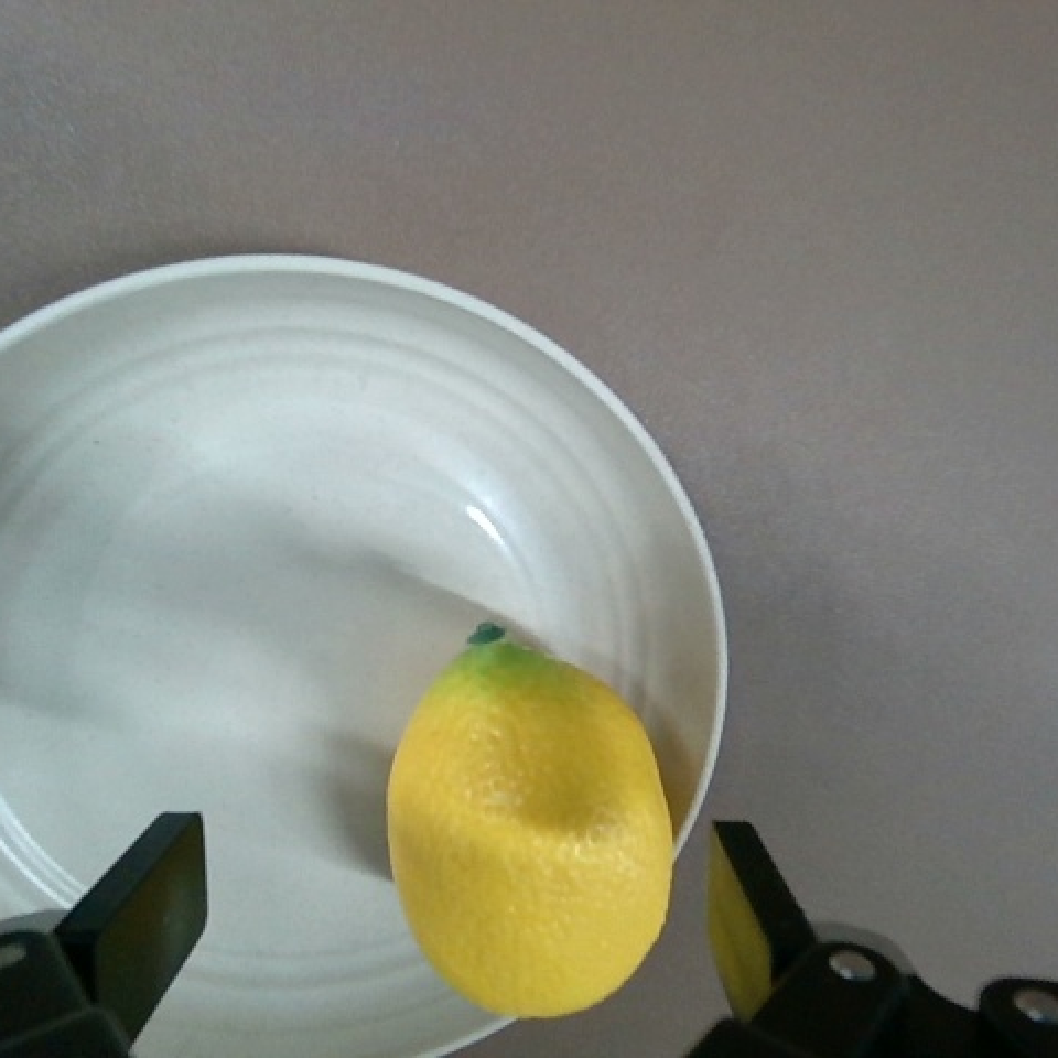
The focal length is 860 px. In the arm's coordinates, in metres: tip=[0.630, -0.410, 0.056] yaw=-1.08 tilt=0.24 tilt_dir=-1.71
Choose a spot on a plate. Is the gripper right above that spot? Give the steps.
Plate: at (131, 552)
Where the gripper would land: (457, 857)
Offset right in the picture ≈ -0.064 m
Offset up in the picture ≈ 0.054 m
Picture right, in the arm's axes = (cos(yaw), sin(yaw)) = (cos(-1.08), sin(-1.08)) = (0.471, -0.882)
Picture up, in the arm's axes = (-sin(yaw), cos(yaw)) = (0.882, 0.471)
Move = offset right * picture right + offset up * picture up = -0.064 * (0.471, -0.882) + 0.054 * (0.882, 0.471) = (0.017, 0.082) m
Goal = tip + move = (0.630, -0.410) + (0.017, 0.082) = (0.647, -0.328) m
Length of the move = sqrt(0.017^2 + 0.082^2) = 0.084 m
Lined up (within 0.02 m)? 0.084 >= 0.02, so no
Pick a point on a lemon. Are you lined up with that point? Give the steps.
Lemon: at (530, 827)
Where the gripper would land: (457, 857)
Offset right in the picture ≈ 0.014 m
Offset up in the picture ≈ 0.006 m
Picture right, in the arm's axes = (cos(yaw), sin(yaw)) = (cos(-1.08), sin(-1.08)) = (0.471, -0.882)
Picture up, in the arm's axes = (-sin(yaw), cos(yaw)) = (0.882, 0.471)
Move = offset right * picture right + offset up * picture up = 0.014 * (0.471, -0.882) + 0.006 * (0.882, 0.471) = (0.012, -0.010) m
Goal = tip + move = (0.630, -0.410) + (0.012, -0.010) = (0.642, -0.420) m
Length of the move = sqrt(0.012^2 + (-0.010)^2) = 0.016 m
Lined up (within 0.02 m)? 0.016 < 0.02, so yes
